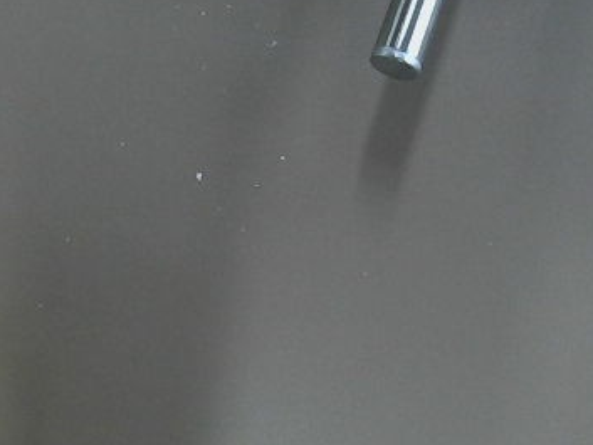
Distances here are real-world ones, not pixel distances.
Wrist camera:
Q1. Pixel <417, 440> and pixel <256, 151>: distance?
A1. approx 5.6 inches

Q2. Determine the distance from pixel <498, 111> to pixel <336, 136>.
A2. It comes to 2.7 inches.

Q3. what is distance between pixel <551, 398> and pixel <46, 247>
A3. They're about 9.0 inches apart.

Q4. Depth of pixel <498, 111> from the viewer?
A4. About 13.2 inches.

Q5. Checking: how far is pixel <417, 440> from my camera right now?
A5. Somewhere near 13.0 inches.

Q6. Is pixel <46, 247> in excess of 30 inches from the lens?
A6. Nope

